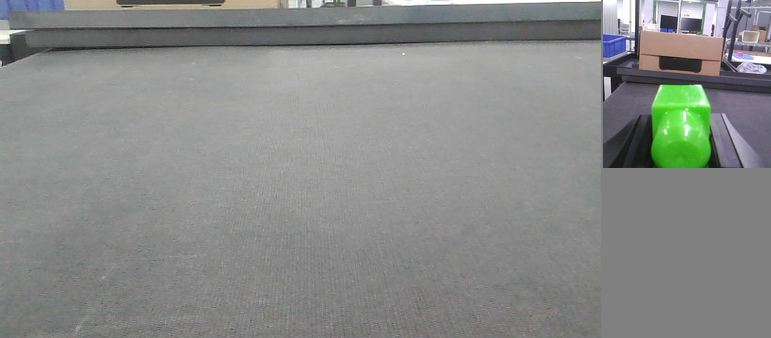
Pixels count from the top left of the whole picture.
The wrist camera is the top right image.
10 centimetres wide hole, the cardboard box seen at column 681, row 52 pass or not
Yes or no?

No.

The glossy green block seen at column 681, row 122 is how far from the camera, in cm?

8.2 centimetres.

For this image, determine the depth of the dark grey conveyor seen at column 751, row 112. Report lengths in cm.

75.2 centimetres.

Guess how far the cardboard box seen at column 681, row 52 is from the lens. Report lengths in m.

0.937 metres.

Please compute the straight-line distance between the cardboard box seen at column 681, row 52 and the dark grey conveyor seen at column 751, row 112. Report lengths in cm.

45.4 centimetres.

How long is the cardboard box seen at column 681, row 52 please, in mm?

444 millimetres.

